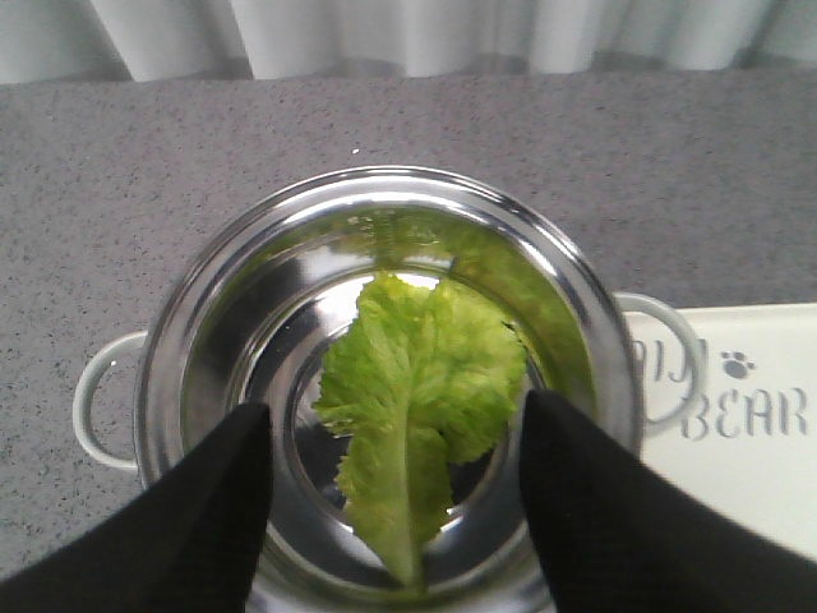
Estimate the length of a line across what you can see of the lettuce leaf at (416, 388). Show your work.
Real span ≈ 14.8 cm
Endpoints: (348, 517), (469, 290)
Apparent span = √((469 - 348)² + (517 - 290)²) = 257 px
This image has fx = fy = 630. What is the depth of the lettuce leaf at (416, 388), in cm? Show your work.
Depth = focal length × real span / apparent span = 630 × 14.8 / 257 = 36.3 cm
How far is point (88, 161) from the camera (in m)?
0.548
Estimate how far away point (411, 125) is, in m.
0.551
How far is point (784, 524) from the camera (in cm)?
38.4
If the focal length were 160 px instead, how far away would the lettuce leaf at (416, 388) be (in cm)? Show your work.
Depth = focal length × real span / apparent span = 160 × 14.8 / 257 = 9.2 cm
